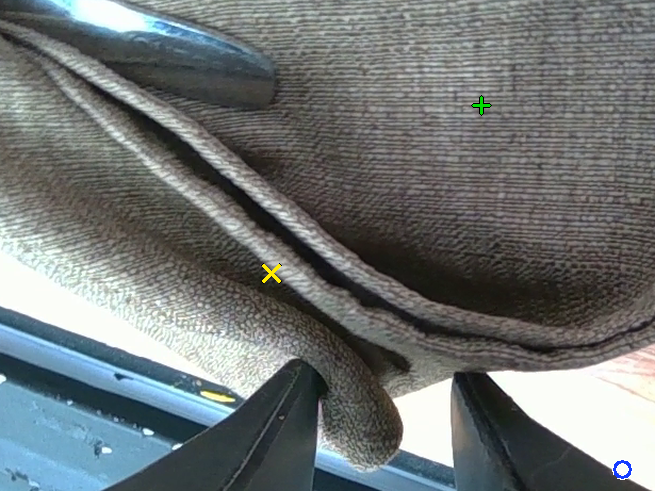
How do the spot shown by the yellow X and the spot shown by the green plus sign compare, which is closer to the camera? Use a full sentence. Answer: Of the spot shown by the yellow X and the spot shown by the green plus sign, the lower depth value goes to the spot shown by the green plus sign.
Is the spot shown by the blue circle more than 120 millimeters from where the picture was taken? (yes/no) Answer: Yes
